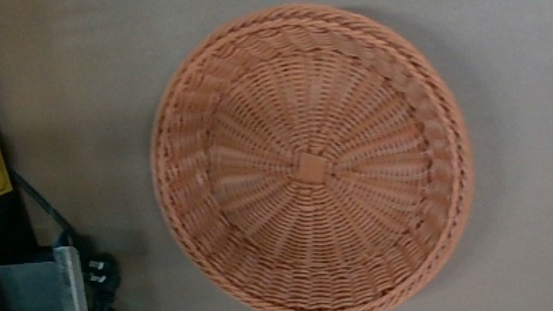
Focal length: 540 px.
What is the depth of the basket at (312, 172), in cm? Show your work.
True size ≈ 28.9 cm
Edges: (198, 48), (429, 280)
Size in the image = √((429 - 198)² + (280 - 48)²) = 327 px
Depth = focal length × true size / size in the image = 540 × 28.9 / 327 = 47.7 cm
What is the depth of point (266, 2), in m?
0.48
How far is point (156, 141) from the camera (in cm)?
48.6
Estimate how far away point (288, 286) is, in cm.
54.4
